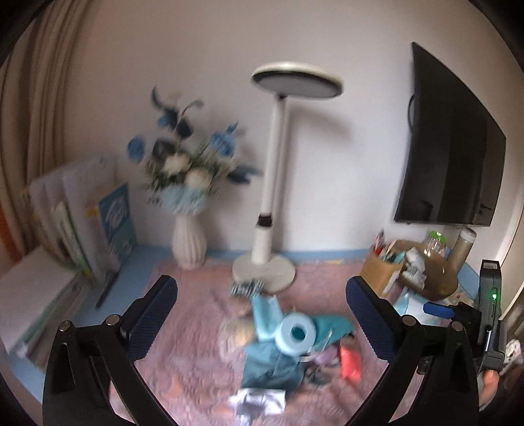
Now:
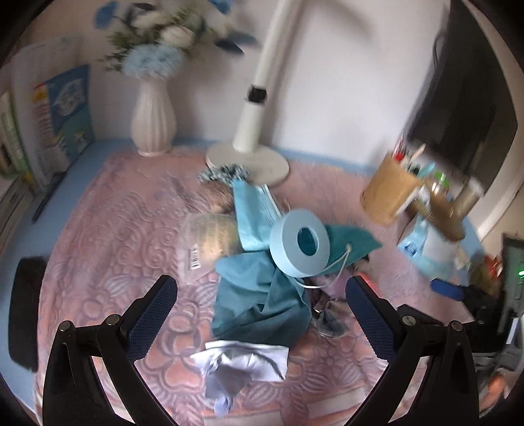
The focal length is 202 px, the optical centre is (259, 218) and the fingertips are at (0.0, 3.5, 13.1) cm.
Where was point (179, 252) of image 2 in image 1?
[220, 341]
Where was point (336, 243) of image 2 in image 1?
[322, 330]
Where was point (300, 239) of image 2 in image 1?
[293, 333]
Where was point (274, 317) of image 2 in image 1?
[279, 377]
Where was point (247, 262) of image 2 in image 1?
[262, 347]
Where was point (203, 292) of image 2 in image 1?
[236, 364]
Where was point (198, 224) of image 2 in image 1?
[231, 325]
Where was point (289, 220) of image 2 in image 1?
[285, 323]
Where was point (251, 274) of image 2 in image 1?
[265, 353]
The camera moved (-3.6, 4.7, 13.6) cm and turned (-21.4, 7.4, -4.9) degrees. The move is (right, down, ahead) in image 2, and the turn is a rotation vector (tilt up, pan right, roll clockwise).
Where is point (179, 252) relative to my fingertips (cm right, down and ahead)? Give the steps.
Match in image 1: (220, 341)
Lens distortion: too large to triangulate
Depth ~ 20.6 cm
Right of the camera ~ -8.8 cm
Down from the camera ~ 3.7 cm
From the fingertips = (right, down, depth) - fingertips = (-8.8, 3.7, 20.6) - (0.0, 3.5, 13.1) = (-8.8, 0.2, 7.5) cm
Between the fingers? no
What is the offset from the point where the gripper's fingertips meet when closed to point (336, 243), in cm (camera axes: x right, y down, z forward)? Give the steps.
Match in image 1: (322, 330)
Lens distortion: too large to triangulate
Depth ~ 22.0 cm
Right of the camera ~ 8.8 cm
Down from the camera ~ 2.9 cm
From the fingertips = (right, down, depth) - fingertips = (8.8, 2.9, 22.0) - (0.0, 3.5, 13.1) = (8.8, -0.6, 8.9) cm
Between the fingers? no
